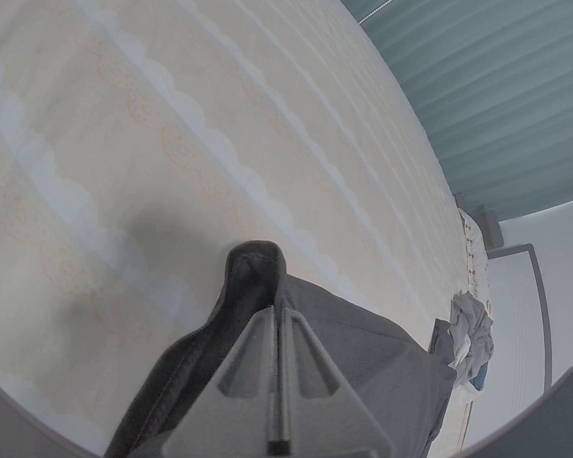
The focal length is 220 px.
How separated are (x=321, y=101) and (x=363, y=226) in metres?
0.140

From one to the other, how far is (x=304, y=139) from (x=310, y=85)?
8.5cm

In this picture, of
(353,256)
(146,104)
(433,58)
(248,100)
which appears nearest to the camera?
(146,104)

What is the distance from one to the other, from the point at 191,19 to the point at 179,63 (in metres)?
0.057

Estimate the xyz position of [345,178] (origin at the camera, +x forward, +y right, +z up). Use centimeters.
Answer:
(20.4, 5.8, 4.8)

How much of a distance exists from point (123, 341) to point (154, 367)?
0.058 feet

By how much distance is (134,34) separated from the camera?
81mm

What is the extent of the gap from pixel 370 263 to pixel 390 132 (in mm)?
297

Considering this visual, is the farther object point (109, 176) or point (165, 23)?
point (165, 23)

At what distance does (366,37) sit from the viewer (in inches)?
24.24

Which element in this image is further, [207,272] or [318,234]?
[318,234]

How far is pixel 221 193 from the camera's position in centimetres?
11.3

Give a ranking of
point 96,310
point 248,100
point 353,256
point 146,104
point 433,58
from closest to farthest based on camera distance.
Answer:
point 96,310, point 146,104, point 248,100, point 353,256, point 433,58

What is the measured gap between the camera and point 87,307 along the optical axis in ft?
0.207

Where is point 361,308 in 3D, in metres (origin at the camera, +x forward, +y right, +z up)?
(0.183, 0.066, -0.070)

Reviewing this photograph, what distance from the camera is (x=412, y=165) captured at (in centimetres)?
42.8

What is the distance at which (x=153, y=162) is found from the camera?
89 mm

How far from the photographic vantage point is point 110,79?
7.4 centimetres

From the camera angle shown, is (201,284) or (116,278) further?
(201,284)

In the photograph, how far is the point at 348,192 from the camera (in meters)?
0.203

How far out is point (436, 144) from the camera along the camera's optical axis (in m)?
1.154

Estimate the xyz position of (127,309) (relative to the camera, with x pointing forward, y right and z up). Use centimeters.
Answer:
(7.4, -6.4, -3.5)

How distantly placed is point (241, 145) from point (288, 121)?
58 mm
